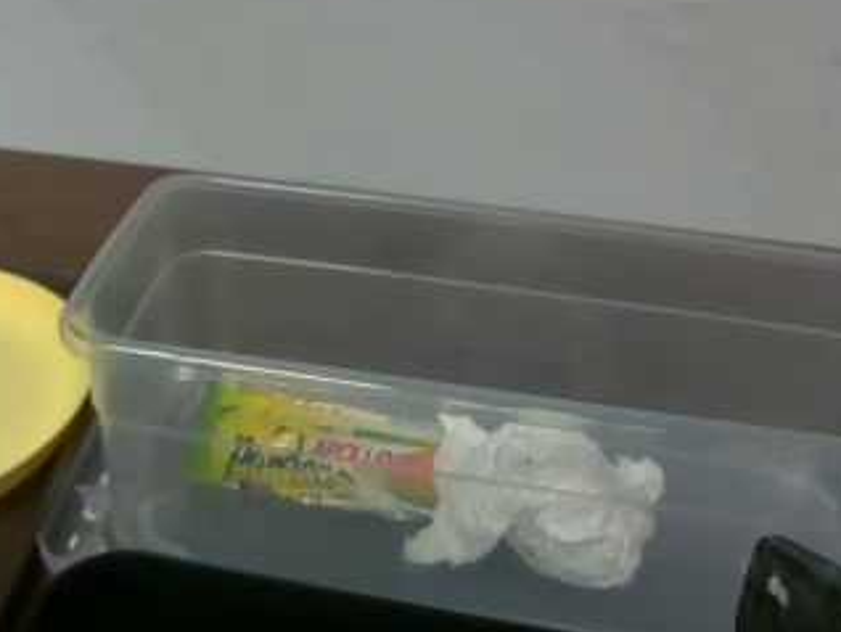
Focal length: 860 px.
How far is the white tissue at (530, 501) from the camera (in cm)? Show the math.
True size ≈ 6.5 cm
Opposite edges: (437, 489), (652, 518)
Apparent size = √((652 − 437)² + (518 − 489)²) = 217 px
Distance = focal length × true size / apparent size = 860 × 6.5 / 217 = 25.8 cm
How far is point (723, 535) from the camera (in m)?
0.259
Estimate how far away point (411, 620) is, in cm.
25.2
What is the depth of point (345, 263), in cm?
35.8
